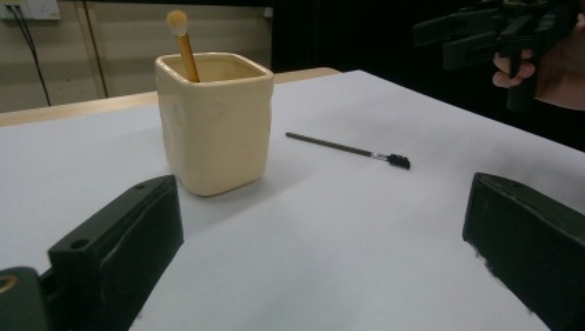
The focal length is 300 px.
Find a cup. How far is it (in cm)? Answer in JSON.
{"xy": [215, 112], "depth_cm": 22.8}
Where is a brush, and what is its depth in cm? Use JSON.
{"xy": [175, 17], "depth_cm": 18.3}
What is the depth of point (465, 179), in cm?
35.8
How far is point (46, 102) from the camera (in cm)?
117.0
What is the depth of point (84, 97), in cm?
127.2
